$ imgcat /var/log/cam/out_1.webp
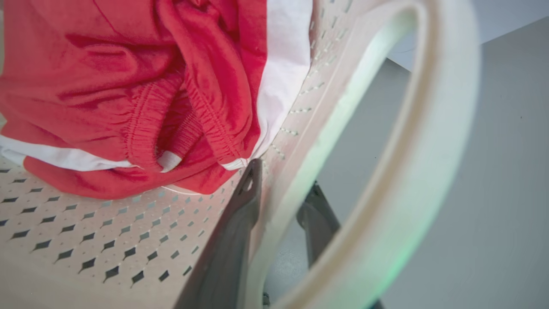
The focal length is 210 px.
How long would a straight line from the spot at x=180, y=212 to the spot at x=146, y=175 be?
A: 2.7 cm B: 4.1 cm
B
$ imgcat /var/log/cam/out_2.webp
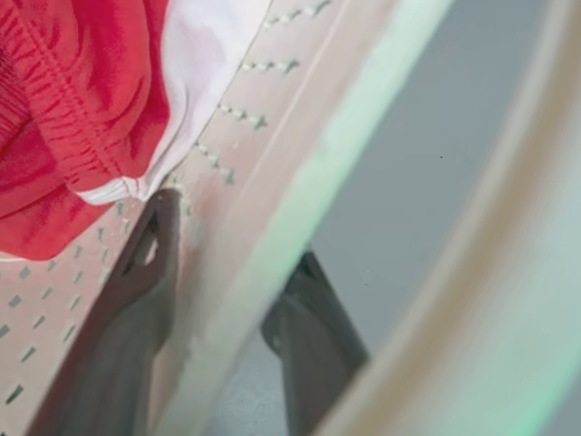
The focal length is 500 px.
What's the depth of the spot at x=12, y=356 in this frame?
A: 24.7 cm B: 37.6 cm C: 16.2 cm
C
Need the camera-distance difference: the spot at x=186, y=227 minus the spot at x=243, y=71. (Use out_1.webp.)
2.2 cm
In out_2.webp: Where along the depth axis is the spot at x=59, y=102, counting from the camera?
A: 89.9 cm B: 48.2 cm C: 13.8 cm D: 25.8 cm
C
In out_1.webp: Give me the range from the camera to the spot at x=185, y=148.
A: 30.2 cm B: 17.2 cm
B
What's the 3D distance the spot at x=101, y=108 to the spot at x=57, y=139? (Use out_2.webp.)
1.7 cm
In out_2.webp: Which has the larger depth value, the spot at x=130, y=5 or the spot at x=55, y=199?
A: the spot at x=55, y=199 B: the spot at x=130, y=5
A
